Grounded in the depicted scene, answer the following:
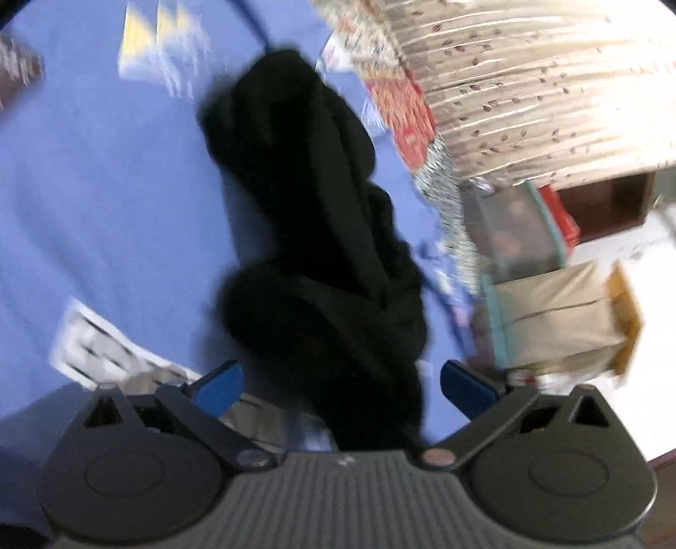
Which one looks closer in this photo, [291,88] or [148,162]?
[148,162]

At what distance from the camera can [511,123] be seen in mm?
1145

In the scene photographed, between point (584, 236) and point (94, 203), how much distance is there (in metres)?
2.278

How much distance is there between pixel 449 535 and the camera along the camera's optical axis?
0.038m

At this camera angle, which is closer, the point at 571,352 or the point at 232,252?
the point at 232,252

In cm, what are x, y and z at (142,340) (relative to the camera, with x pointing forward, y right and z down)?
(13.8, -10.6, 2.6)

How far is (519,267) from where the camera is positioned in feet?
3.603

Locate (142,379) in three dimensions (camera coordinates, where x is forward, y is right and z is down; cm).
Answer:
(13.1, -10.4, 4.5)

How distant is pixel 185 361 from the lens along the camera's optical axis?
0.527ft

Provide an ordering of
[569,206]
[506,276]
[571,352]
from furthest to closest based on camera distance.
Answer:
[569,206]
[506,276]
[571,352]

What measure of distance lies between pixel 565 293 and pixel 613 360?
1.050 ft

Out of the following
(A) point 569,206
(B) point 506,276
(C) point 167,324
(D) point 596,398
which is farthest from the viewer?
(A) point 569,206

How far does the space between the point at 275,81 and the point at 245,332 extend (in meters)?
0.197

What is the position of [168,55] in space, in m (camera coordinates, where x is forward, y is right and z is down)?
(0.169, -0.144, -0.189)

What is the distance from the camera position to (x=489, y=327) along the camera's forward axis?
3.155 ft

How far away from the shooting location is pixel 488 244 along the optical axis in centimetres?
117.9

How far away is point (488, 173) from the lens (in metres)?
1.377

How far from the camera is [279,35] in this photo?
0.329 m

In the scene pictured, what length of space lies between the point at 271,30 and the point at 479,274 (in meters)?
1.029

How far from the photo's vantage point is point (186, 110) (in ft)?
0.629

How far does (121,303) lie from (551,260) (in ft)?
4.293

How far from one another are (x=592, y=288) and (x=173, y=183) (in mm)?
1176
